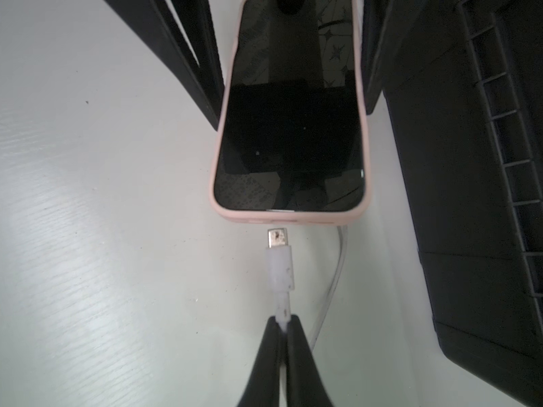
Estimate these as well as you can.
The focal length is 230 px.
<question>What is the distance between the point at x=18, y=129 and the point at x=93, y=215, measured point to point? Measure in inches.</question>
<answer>2.8 inches</answer>
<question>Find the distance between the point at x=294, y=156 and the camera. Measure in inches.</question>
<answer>3.9 inches</answer>
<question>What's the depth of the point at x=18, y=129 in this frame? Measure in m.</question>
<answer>0.161 metres</answer>
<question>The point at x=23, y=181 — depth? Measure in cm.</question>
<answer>15.9 centimetres</answer>
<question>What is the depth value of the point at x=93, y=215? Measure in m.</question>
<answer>0.169 metres</answer>
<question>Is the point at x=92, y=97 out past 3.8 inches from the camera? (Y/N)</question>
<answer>Y</answer>
